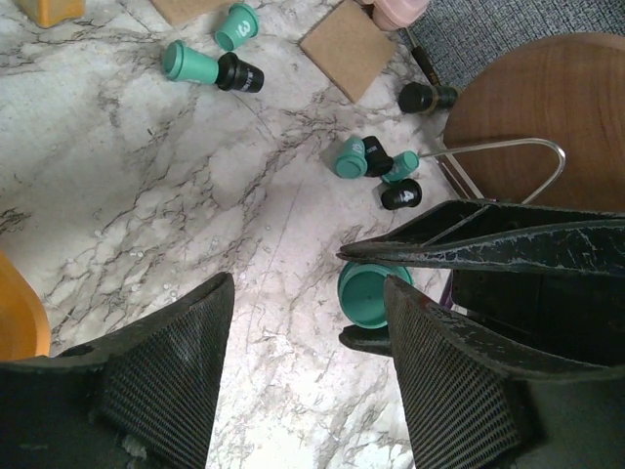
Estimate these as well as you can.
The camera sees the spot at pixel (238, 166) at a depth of 37.2 centimeters.
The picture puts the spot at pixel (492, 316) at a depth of 20.1 centimeters.
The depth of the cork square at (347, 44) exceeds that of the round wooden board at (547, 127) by 7.3 centimeters.
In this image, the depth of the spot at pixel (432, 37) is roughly 64.2 centimeters.
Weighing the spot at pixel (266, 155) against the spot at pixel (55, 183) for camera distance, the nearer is the spot at pixel (55, 183).
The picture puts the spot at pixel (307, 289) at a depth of 37.5 centimeters.
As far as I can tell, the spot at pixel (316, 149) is 43.4 centimeters from the camera.
